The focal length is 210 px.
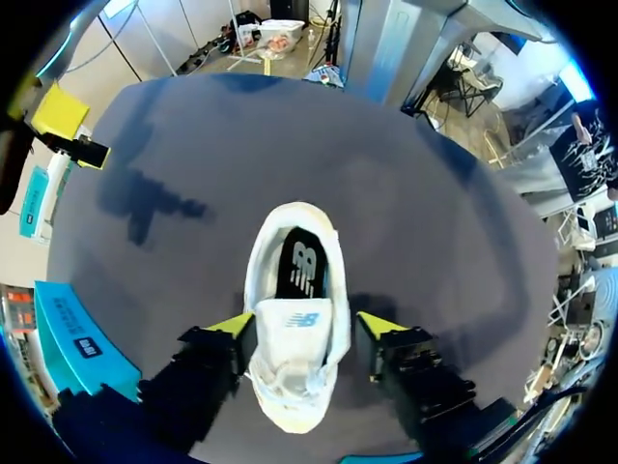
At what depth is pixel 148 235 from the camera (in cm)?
26.6

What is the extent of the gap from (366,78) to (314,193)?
544 millimetres

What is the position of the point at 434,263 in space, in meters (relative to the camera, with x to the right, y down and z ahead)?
(0.190, 0.040, 0.263)

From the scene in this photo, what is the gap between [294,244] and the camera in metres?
0.222

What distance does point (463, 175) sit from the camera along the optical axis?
289 millimetres

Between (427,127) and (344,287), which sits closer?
(344,287)

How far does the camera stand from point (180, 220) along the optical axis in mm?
271

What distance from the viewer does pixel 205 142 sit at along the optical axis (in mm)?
294

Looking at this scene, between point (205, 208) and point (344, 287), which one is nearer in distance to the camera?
point (344, 287)

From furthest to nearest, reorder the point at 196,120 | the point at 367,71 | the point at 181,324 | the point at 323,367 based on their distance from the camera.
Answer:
the point at 367,71
the point at 196,120
the point at 181,324
the point at 323,367

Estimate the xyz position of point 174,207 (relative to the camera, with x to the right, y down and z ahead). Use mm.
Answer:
(-213, -47, 274)

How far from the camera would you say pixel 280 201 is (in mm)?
276

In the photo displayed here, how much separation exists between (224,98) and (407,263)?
44.0 centimetres

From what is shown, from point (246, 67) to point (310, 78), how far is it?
1018 millimetres

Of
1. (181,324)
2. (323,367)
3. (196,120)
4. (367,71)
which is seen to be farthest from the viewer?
(367,71)

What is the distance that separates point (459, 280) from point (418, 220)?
124mm

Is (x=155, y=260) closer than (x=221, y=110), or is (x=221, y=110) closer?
(x=155, y=260)

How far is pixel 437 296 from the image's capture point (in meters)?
0.254

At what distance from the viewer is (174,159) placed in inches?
11.40

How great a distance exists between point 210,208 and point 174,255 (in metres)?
0.092

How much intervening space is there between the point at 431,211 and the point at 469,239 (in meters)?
0.096

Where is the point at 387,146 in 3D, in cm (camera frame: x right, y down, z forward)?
(13.2, -14.8, 29.4)

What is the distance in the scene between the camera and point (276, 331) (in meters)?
0.147
